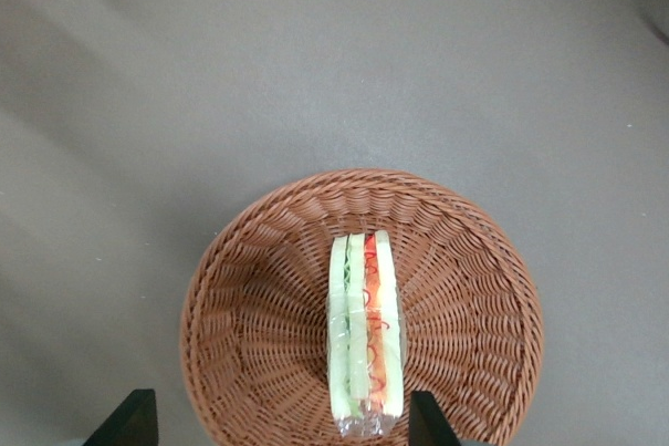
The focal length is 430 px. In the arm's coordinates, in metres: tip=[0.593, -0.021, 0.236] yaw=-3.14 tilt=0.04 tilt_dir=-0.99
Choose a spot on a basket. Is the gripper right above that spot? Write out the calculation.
Basket: pixel (254, 322)
Spot straight below the gripper: (308, 286)
Offset right in the image ~ -0.049 m
Offset up in the image ~ -0.035 m
Image right, in the arm's axes = (cos(yaw), sin(yaw)) = (cos(-3.14), sin(-3.14)) = (-1.000, -0.002)
Image up, in the arm's axes = (-sin(yaw), cos(yaw)) = (0.002, -1.000)
Move = offset right * image right + offset up * image up = -0.049 * (-1.000, -0.002) + (-0.035) * (0.002, -1.000) = (0.049, 0.035) m
Goal = tip + move = (0.593, -0.021) + (0.049, 0.035) = (0.642, 0.014) m
Length of the move = sqrt(0.049**2 + 0.035**2) = 0.060 m
Lined up (within 0.02 m)? 0.060 >= 0.02, so no
